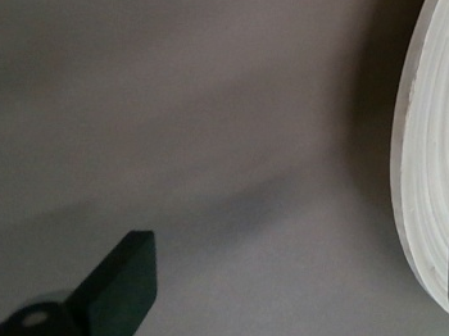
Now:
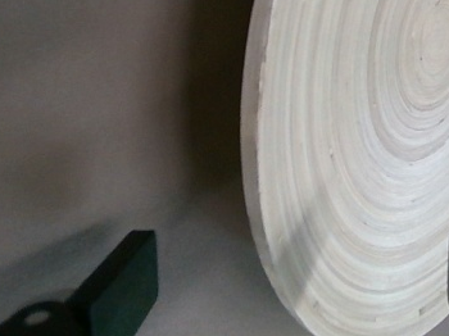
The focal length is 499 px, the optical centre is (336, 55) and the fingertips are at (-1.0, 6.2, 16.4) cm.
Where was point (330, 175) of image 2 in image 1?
out of view
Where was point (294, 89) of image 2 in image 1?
[433, 100]
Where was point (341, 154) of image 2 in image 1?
out of view
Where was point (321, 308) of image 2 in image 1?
[436, 273]
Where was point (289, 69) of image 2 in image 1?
[431, 86]
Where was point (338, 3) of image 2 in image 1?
out of view
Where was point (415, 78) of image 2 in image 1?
out of view
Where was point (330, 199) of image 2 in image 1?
out of view
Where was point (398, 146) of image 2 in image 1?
out of view
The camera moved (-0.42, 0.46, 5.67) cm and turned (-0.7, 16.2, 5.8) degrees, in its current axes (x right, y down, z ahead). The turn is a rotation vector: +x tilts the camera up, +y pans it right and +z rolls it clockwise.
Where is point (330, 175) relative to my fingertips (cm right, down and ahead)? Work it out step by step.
Same point in image 1: out of view, so can't triangulate
Depth by eye ≈ 19.6 cm
Right of the camera = (x − centre x) × depth / focal length = (330 − 336) × 19.6 / 499 = -0.2 cm
Down from the camera = (y − centre y) × depth / focal length = (175 − 55) × 19.6 / 499 = 4.7 cm
From the fingertips = (right, down, depth) − fingertips = (-0.2, 4.7, 19.6) − (-1.0, 6.2, 16.4) = (0.8, -1.5, 3.2) cm
Between the fingers? no
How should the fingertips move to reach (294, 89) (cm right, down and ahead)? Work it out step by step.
Same point in image 1: (433, 100)
Lens distortion: small
With the camera's turn undone = (433, 100) rotated by (0.7, -16.2, -5.8) degrees = (294, 90)
Disparity in y = 90 − 89 = 1 px, too small to triangulate
Depth by eye ≈ 15.7 cm
Right of the camera = (x − centre x) × depth / focal length = (294 − 336) × 15.7 / 499 = -1.3 cm
Down from the camera = (y − centre y) × depth / focal length = (89 − 55) × 15.7 / 499 = 1.1 cm
From the fingertips = (right, down, depth) − fingertips = (-1.3, 1.1, 15.7) − (-1.0, 6.2, 16.4) = (-0.3, -5.1, -0.7) cm
Between the fingers? no
